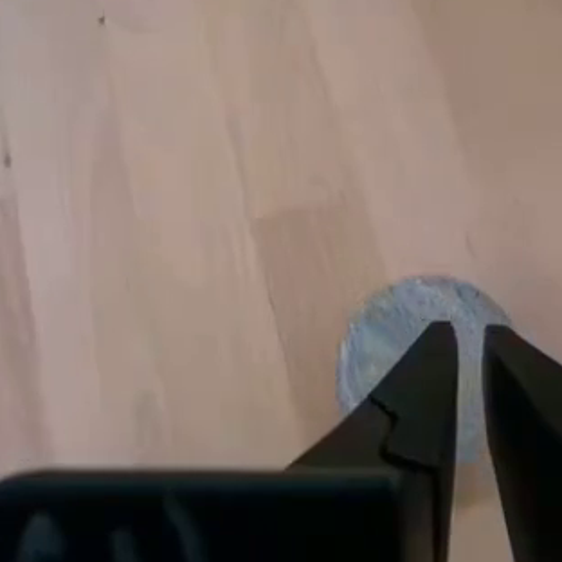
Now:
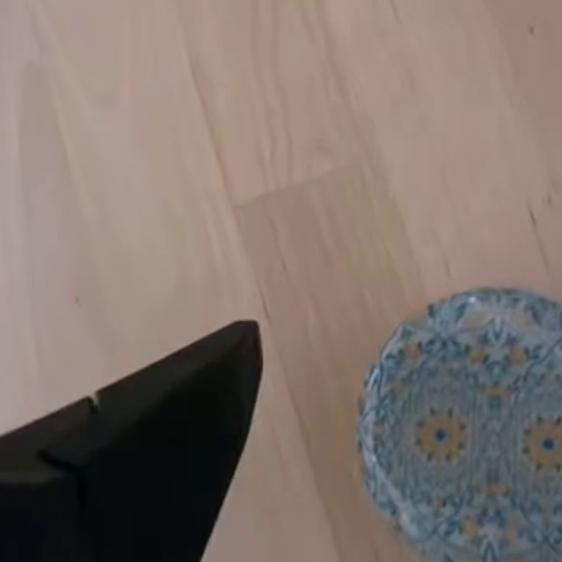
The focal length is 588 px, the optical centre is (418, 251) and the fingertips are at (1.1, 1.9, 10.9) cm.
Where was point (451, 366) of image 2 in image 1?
[401, 324]
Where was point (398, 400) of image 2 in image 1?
[364, 349]
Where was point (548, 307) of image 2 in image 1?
[468, 290]
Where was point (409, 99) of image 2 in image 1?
[385, 152]
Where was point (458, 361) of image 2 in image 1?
[406, 320]
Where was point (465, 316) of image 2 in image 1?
[412, 289]
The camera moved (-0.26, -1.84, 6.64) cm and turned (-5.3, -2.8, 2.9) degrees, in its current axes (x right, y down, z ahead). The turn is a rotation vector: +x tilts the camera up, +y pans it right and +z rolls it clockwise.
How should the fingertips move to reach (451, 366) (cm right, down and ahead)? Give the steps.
Same point in image 1: (401, 324)
Lens distortion: small
Corrected for the turn = (401, 324) rotated by (5.3, 2.8, -2.9) degrees = (432, 269)
Shift in y = 269 - 366 = -97 px
Pixels from centre = 269 - 251 = 18 px
Depth = (focal length × move down - pixels from centre × move ahead) / shift = (588 × (-1.84) - 18 × 6.64) / (-97) = (-1081.92 - 119.52) / (-97) = -1201.44 / (-97) = 12.4 cm
Right of the camera = (x - centre x) × depth / focal length = (451 - 418) × 12.4 / 588 = 0.7 cm
Down from the camera = (y - centre y) × depth / focal length = (366 - 251) × 12.4 / 588 = 2.4 cm
Offset = (right, down, depth) - fingertips = (0.7, 2.4, 12.4) - (1.1, 1.9, 10.9) = (-0.4, 0.5, 1.5) cm
Between the fingers? maybe
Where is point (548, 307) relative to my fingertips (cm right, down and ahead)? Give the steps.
Same point in image 1: (468, 290)
Lens distortion: small
Corrected for the turn = (468, 290) rotated by (5.3, 2.8, -2.9) degrees = (498, 232)
Shift in y = 232 - 307 = -75 px
Pixels from centre = 232 - 251 = -19 px
Depth = (focal length × move down - pixels from centre × move ahead) / shift = (588 × (-1.84) - (-19) × 6.64) / (-75) = (-1081.92 - (-126.16)) / (-75) = -955.76 / (-75) = 12.7 cm
Right of the camera = (x - centre x) × depth / focal length = (548 - 418) × 12.7 / 588 = 2.8 cm
Down from the camera = (y - centre y) × depth / focal length = (307 - 251) × 12.7 / 588 = 1.2 cm
Offset = (right, down, depth) - fingertips = (2.8, 1.2, 12.7) - (1.1, 1.9, 10.9) = (1.7, -0.7, 1.8) cm
Between the fingers? no
